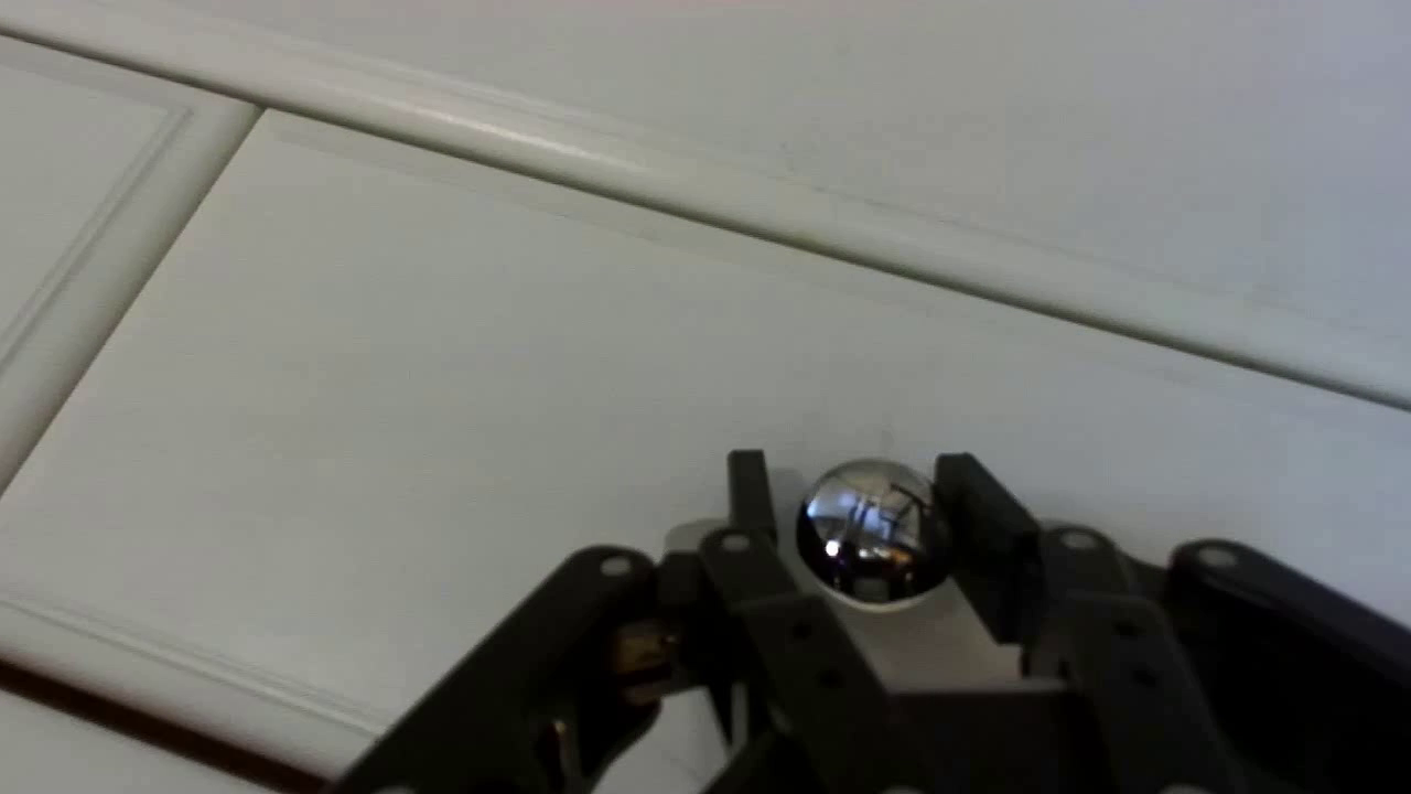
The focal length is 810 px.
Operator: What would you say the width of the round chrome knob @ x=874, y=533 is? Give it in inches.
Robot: It's about 1.1 in across.
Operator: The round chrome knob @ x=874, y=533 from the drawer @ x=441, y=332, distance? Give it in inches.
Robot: Close to 4.4 in.
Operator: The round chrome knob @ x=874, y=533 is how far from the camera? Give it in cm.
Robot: Somewhere near 15.8 cm.
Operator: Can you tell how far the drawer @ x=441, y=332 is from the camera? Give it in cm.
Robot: About 19.3 cm from the camera.
